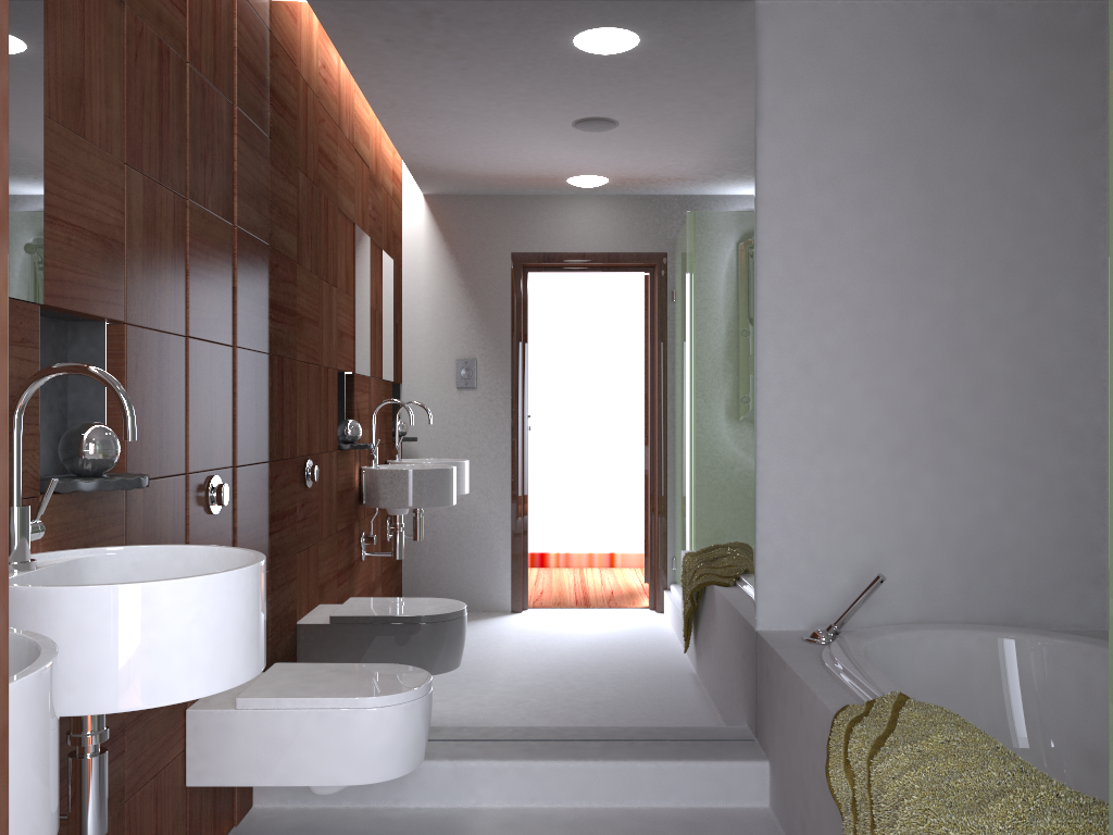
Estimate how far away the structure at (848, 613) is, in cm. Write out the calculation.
Edge pixels: (809, 642), (885, 578)
Physical size ≈ 28.0 cm
Size in pixels = √((885 - 809)² + (642 - 578)²) = 99 px
Focal length ≈ 960 px
Distance = focal length · physical size / size in pixels = 960 · 28.0 / 99 = 271.5 cm
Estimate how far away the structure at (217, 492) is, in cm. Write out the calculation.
Edge pixels: (215, 474), (215, 515)
Physical size ≈ 10.1 cm
Size in pixels = 515 - 474 = 41 px
Distance = focal length · physical size / size in pixels = 960 · 10.1 / 41 = 236.5 cm
